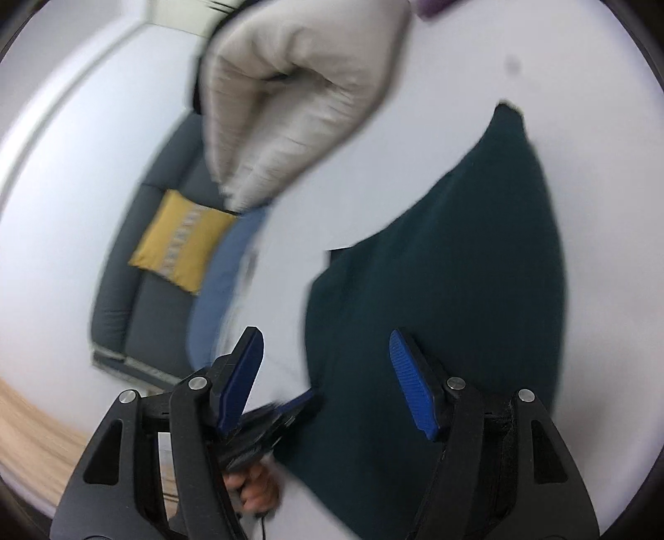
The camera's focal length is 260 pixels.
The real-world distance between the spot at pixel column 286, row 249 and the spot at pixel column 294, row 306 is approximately 16 cm.
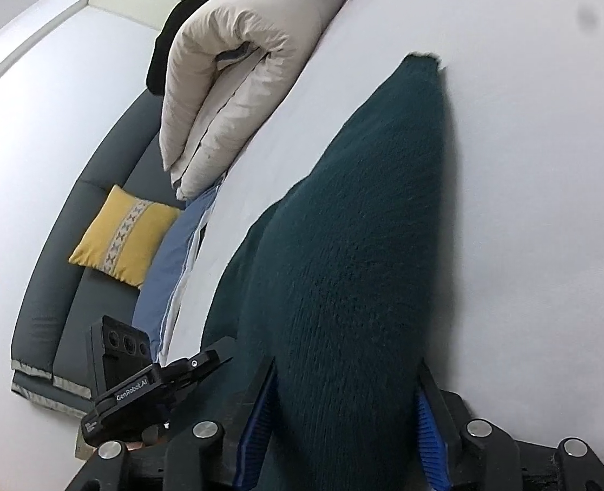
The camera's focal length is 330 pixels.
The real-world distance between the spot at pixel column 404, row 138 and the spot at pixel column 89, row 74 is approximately 273 cm.
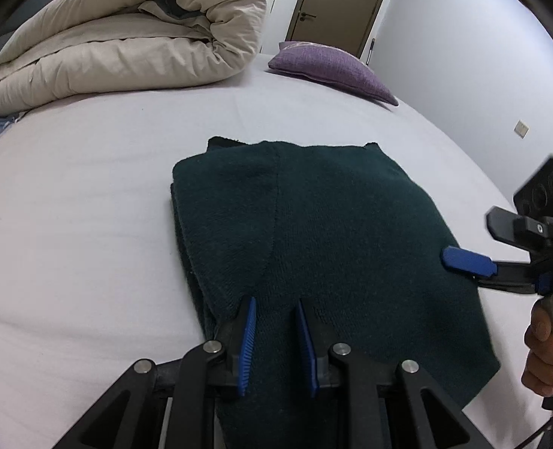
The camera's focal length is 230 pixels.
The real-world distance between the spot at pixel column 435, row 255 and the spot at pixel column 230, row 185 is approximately 19 cm.
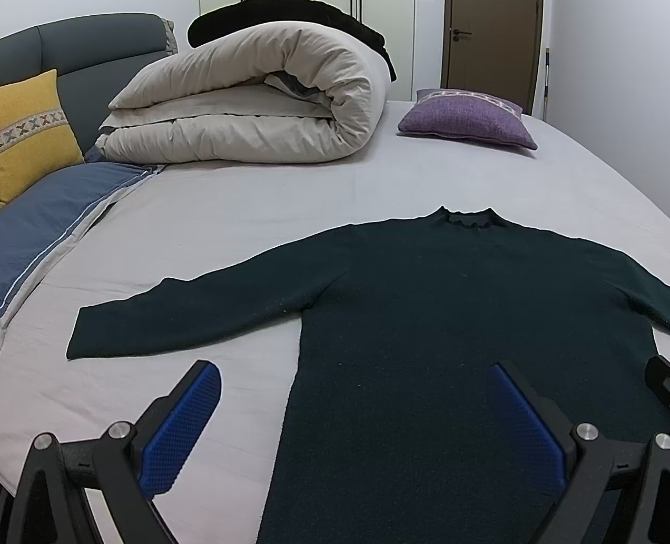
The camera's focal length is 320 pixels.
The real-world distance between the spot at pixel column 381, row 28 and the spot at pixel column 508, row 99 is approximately 139 cm.
